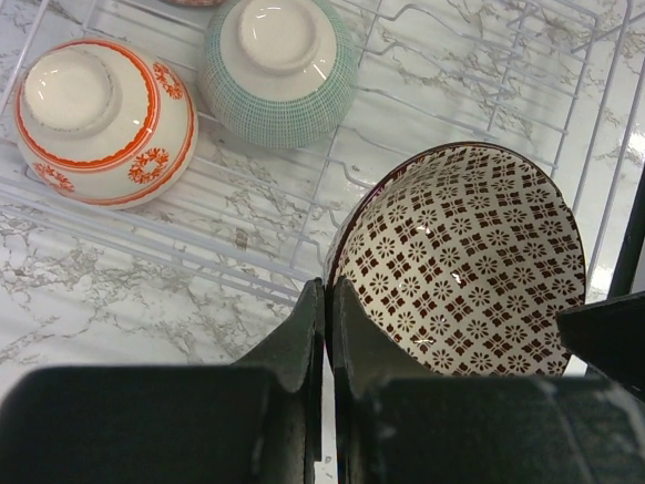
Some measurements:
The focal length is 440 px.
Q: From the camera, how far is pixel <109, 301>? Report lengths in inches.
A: approximately 12.3 inches
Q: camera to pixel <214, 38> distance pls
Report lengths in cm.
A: approximately 26.8 centimetres
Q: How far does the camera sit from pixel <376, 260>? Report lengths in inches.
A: approximately 7.8 inches
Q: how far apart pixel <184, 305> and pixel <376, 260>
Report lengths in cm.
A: approximately 17.8 centimetres
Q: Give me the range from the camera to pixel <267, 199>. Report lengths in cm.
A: approximately 32.8 centimetres
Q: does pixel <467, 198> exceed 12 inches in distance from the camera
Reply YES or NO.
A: NO
